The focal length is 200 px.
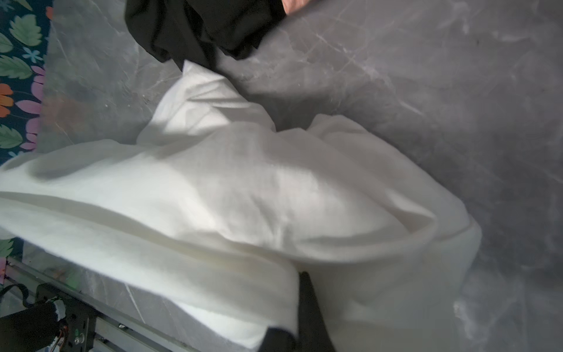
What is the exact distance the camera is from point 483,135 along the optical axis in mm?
143

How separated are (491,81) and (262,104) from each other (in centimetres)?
19.3

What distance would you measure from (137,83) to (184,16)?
0.185 m

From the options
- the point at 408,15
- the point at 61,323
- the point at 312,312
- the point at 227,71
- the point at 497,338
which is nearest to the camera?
the point at 312,312

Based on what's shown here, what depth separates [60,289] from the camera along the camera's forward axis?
0.362m

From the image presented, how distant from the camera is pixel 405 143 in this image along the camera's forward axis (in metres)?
0.162

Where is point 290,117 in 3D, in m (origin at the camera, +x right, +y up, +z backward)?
(-0.003, 0.051, -0.204)

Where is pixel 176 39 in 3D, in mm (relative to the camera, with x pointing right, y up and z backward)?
(-146, 151, -244)

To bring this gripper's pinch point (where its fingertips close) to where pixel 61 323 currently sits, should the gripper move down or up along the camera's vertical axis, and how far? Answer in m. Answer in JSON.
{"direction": "down", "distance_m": 0.184}

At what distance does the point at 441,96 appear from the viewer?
15.4cm

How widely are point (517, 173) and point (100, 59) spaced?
60.5cm

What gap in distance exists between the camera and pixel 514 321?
129 mm

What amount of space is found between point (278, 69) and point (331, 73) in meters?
0.060

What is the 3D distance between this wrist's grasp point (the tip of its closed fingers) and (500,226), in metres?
0.149

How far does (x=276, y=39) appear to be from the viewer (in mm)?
219

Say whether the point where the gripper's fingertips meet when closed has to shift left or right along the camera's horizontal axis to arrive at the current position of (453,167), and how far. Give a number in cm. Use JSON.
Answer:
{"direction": "right", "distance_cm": 12.0}

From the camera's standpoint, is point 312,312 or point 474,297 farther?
point 474,297

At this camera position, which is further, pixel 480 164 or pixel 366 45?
pixel 366 45

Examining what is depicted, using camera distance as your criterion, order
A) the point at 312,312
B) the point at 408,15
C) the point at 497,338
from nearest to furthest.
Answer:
the point at 312,312, the point at 497,338, the point at 408,15

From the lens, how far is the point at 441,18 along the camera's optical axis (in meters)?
0.158

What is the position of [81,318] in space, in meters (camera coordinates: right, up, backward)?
(-0.334, -0.218, -0.309)

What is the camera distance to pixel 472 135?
14.5 centimetres

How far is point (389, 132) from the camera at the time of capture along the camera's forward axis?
6.57 inches

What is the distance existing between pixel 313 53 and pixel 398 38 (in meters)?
0.077

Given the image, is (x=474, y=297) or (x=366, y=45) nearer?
(x=474, y=297)

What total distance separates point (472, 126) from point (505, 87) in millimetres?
32

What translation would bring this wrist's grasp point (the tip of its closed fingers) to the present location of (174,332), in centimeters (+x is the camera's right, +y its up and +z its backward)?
(-15.0, -14.1, -15.3)
